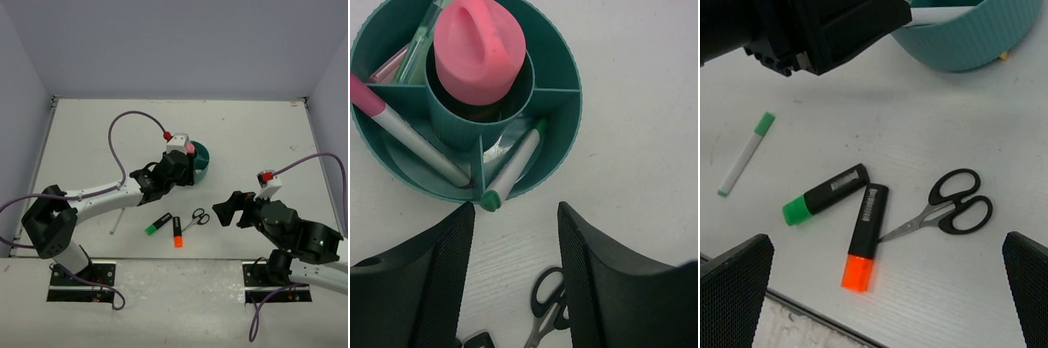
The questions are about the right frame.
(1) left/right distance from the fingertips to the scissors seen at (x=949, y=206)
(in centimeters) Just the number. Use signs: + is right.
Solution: +5.5
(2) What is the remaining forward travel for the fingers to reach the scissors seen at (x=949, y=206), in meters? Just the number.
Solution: 0.136
